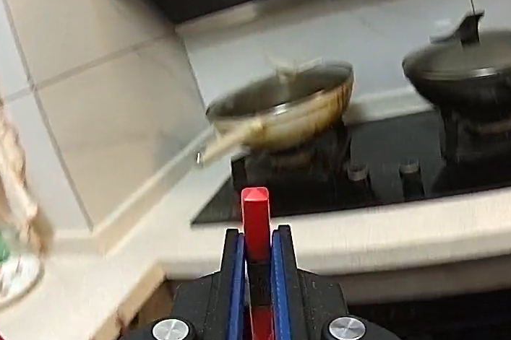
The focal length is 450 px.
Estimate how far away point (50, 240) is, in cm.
88.4
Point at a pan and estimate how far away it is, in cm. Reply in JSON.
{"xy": [279, 112], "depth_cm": 81.6}
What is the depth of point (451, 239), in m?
0.58
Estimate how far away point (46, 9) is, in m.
0.80
